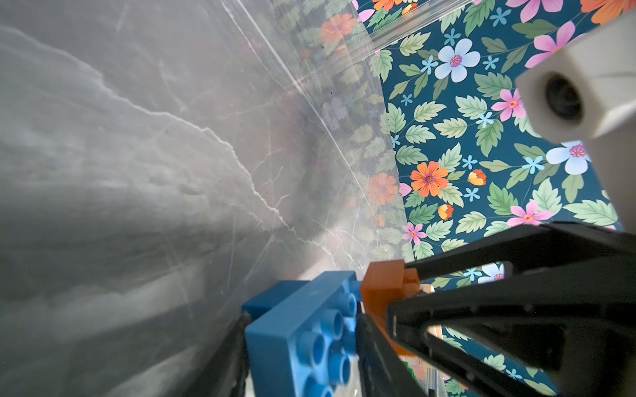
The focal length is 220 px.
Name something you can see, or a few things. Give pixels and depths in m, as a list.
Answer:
- long light-blue lego brick [302,330]: 0.069 m

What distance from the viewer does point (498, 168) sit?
0.517m

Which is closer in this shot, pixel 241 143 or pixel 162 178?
pixel 162 178

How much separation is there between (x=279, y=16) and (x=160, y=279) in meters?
0.174

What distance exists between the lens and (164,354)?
6.8 centimetres

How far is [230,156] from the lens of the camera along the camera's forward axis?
10.1 cm

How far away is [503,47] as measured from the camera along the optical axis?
488 mm

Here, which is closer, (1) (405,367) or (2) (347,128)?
(1) (405,367)

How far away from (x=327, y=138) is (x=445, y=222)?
20.84 inches

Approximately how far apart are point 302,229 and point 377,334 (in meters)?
0.074

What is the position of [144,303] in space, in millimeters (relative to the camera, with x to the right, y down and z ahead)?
(-48, 29, 66)

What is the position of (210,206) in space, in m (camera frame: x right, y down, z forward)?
(-0.039, 0.003, 0.089)

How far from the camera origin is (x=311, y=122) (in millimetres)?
174

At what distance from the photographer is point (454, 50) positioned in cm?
52.9

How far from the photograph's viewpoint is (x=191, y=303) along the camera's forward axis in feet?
0.253

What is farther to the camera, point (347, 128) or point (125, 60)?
point (347, 128)

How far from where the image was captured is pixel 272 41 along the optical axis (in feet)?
0.480

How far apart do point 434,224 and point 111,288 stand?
0.667 meters
